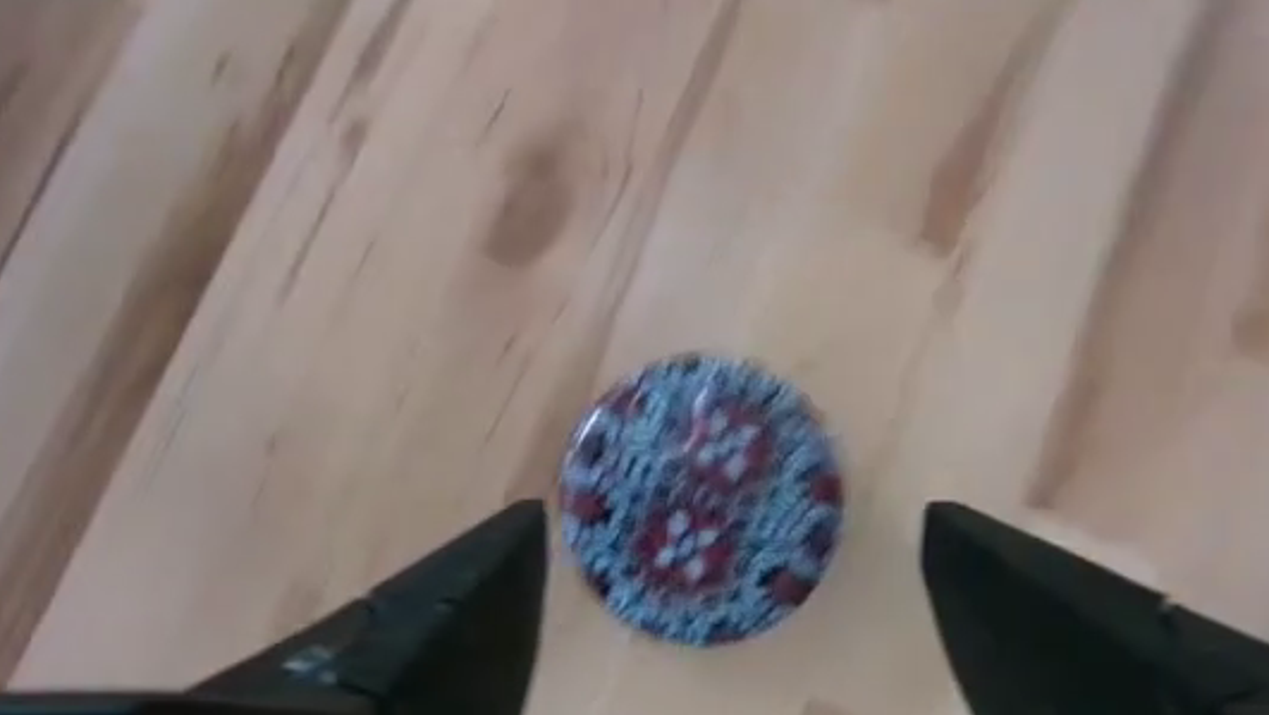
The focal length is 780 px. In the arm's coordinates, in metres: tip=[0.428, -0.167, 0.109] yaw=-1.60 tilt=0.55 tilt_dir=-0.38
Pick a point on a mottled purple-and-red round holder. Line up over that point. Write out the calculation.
Mottled purple-and-red round holder: pixel (701, 498)
Going straight down, the gripper lands at: (661, 547)
Error right in the picture ~ 0.009 m
Error up in the picture ~ 0.009 m
Picture right, in the arm's axes = (cos(yaw), sin(yaw)) = (cos(-1.60), sin(-1.60)) = (-0.029, -1.000)
Picture up, in the arm's axes = (-sin(yaw), cos(yaw)) = (1.000, -0.029)
Move = error right * picture right + error up * picture up = 0.009 * (-0.029, -1.000) + 0.009 * (1.000, -0.029) = (0.009, -0.009) m
Target = tip + move = (0.428, -0.167) + (0.009, -0.009) = (0.437, -0.176) m
Length of the move = sqrt(0.009**2 + (-0.009)**2) = 0.013 m
Lined up before moving (within 0.02 m)? 0.013 < 0.02, so yes
